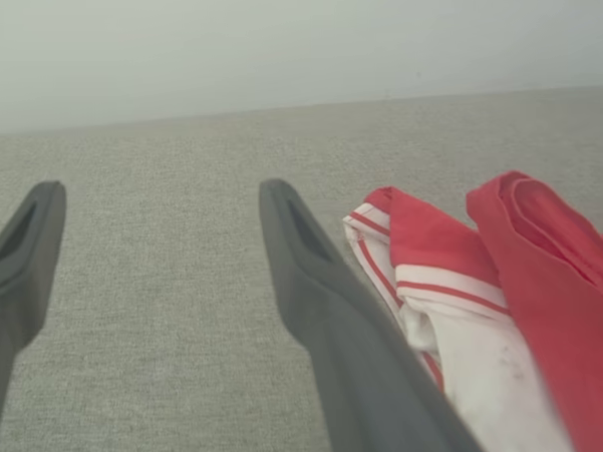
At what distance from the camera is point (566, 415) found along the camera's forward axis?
216 mm

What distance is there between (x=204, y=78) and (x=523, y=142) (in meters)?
0.395

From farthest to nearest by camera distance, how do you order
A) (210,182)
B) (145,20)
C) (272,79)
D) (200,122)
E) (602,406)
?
(272,79), (145,20), (200,122), (210,182), (602,406)

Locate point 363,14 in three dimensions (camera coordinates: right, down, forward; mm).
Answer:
(84, -278, 648)

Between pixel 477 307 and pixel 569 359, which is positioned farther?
pixel 477 307

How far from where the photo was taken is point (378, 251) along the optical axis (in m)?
0.307

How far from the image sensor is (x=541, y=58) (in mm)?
739

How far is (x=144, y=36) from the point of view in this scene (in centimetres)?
60.0

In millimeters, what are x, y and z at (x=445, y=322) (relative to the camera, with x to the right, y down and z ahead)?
(64, 43, 252)

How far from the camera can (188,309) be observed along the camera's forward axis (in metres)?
0.276

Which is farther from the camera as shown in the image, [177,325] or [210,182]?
[210,182]

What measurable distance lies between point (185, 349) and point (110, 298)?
0.191ft

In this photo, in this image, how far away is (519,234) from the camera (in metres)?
0.233

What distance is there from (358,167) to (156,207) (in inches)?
6.36

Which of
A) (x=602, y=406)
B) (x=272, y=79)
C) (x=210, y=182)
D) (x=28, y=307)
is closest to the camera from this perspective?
(x=28, y=307)

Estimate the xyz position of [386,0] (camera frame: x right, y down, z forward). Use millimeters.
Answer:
(113, -294, 645)

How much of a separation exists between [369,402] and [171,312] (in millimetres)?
221

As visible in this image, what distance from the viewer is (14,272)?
0.073m

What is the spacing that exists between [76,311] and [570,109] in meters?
0.469

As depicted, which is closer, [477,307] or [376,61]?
[477,307]

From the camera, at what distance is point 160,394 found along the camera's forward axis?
0.238 metres

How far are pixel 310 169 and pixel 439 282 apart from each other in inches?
6.29

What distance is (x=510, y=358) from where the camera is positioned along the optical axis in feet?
0.785
